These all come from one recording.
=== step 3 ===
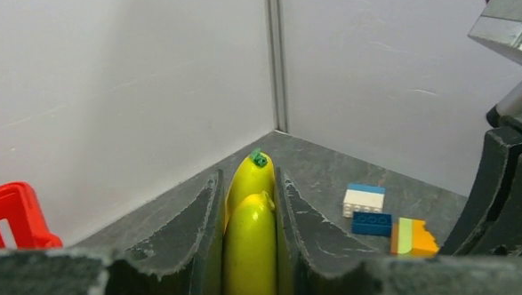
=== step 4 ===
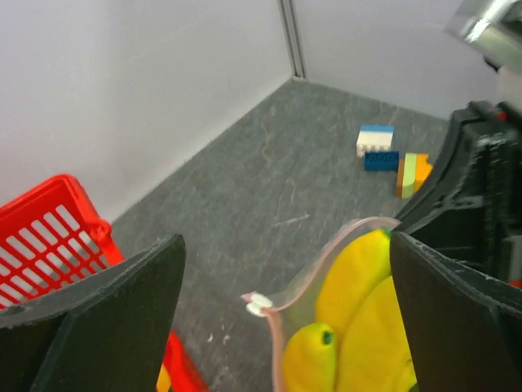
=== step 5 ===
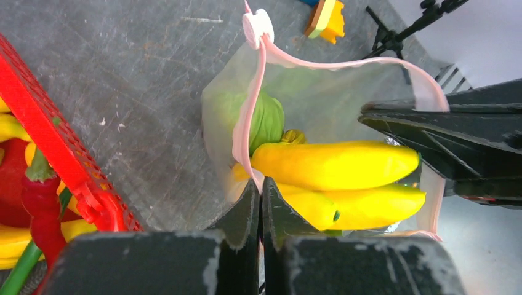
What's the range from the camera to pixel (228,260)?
0.042m.
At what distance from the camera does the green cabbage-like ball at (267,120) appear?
0.239m.
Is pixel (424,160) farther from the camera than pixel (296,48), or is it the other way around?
Pixel (296,48).
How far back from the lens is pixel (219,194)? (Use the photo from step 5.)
0.424m.
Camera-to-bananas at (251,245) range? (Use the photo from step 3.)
0.115m.
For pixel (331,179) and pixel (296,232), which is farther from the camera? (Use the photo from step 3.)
Pixel (331,179).
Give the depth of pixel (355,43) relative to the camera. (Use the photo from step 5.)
0.540m.
